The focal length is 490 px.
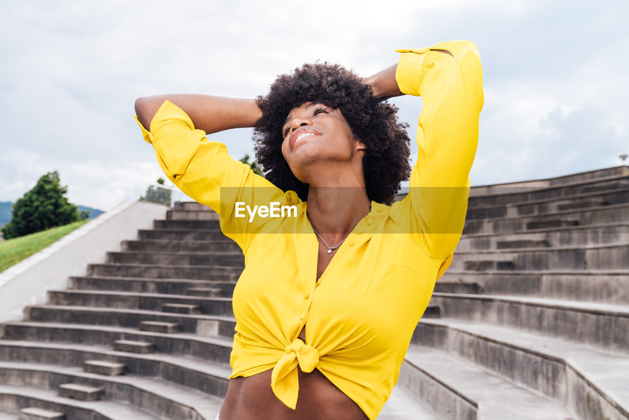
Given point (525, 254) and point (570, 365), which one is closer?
point (570, 365)

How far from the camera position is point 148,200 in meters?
11.7

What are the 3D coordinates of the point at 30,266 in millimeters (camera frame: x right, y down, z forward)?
(-5152, 1029, 8812)

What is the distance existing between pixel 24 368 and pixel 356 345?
7518 mm

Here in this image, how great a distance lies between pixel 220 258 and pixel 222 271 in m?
0.57

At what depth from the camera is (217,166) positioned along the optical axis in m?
1.63

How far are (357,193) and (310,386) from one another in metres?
0.60

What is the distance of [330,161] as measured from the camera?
1.50 meters

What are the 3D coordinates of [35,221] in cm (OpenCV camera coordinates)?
(-990, 41, 1723)

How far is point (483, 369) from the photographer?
3.87 meters

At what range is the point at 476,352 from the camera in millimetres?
4051

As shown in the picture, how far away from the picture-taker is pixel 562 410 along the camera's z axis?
9.20 ft

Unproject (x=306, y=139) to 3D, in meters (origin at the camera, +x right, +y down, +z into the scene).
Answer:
(-0.02, -0.21, 1.48)

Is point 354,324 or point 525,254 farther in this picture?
point 525,254

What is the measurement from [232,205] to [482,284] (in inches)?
194

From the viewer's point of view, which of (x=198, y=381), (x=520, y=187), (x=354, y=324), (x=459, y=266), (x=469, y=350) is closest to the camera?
(x=354, y=324)

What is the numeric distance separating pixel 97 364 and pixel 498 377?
17.6ft

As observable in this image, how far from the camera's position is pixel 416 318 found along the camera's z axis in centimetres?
138

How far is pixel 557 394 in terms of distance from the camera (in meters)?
2.98

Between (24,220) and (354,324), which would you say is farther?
(24,220)

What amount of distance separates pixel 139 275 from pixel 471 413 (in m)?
7.73

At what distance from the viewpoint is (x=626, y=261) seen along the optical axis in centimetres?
438

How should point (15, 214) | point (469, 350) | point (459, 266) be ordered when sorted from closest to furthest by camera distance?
point (469, 350), point (459, 266), point (15, 214)
